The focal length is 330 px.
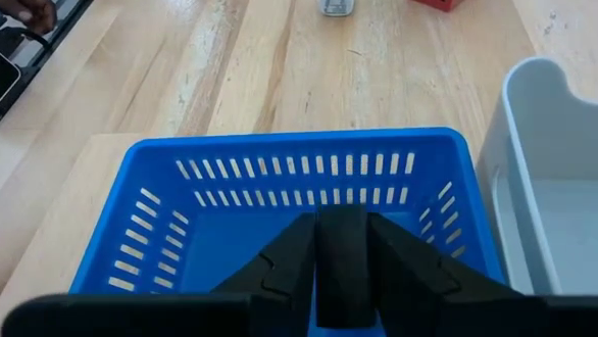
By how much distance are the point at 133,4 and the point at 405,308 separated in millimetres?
397

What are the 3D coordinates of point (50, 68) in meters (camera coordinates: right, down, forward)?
(-0.226, -0.091, 0.305)

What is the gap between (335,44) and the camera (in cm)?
26.9

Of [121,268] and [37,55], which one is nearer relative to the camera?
[121,268]

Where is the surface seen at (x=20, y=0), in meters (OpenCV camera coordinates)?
(-0.251, -0.152, 0.304)

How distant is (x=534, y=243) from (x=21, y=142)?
325 mm

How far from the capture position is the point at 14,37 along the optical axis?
0.980ft

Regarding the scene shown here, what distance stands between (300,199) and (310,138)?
51mm

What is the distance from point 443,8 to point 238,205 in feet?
0.774

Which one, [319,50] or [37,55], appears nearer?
[319,50]

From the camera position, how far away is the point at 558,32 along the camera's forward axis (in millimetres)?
243

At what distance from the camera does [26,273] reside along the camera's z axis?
0.635ft

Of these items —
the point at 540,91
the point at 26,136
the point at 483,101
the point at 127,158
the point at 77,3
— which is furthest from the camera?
the point at 77,3

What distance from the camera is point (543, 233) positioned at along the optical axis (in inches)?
3.45

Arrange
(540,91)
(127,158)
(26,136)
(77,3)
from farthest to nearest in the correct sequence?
(77,3), (26,136), (127,158), (540,91)

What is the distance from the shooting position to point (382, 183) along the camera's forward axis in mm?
162

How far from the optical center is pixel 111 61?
0.978 ft

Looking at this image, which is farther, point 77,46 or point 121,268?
point 77,46

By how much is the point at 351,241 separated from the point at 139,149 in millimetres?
115

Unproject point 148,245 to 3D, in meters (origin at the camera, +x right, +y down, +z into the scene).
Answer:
(-0.071, 0.036, 0.157)

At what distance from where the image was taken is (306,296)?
0.257ft

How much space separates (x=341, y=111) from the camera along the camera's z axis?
0.228 m

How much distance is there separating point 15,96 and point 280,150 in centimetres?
27.1
